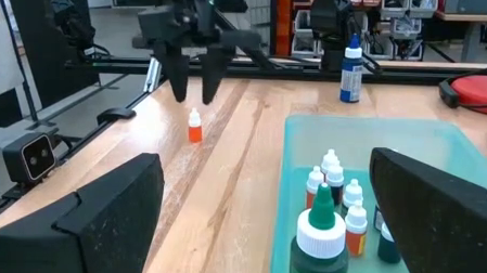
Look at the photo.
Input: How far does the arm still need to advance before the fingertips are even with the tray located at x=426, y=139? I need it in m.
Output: 0.255 meters from the fingertips.
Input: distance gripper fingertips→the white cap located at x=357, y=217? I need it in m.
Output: Approximately 0.216 meters.
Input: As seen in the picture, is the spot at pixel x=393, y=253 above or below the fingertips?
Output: The spot at pixel x=393, y=253 appears below the fingertips in the picture.
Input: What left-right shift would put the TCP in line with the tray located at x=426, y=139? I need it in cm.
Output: From here, 20.5 centimeters to the right.
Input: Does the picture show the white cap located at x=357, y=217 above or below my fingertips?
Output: The white cap located at x=357, y=217 appears below the fingertips in the picture.
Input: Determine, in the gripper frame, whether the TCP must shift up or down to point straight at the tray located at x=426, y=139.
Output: You'd move down.
